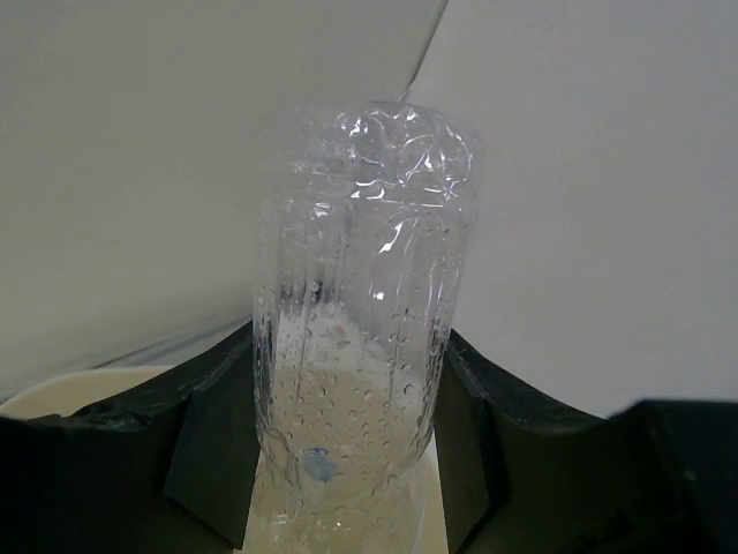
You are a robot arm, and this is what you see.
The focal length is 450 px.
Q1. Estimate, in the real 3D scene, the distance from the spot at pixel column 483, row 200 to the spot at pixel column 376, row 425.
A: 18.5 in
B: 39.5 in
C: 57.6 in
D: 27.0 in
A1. A

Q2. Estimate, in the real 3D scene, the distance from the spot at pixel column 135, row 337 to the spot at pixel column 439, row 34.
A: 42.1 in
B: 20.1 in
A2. B

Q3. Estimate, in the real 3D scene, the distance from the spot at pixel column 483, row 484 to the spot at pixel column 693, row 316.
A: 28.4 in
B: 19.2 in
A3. B

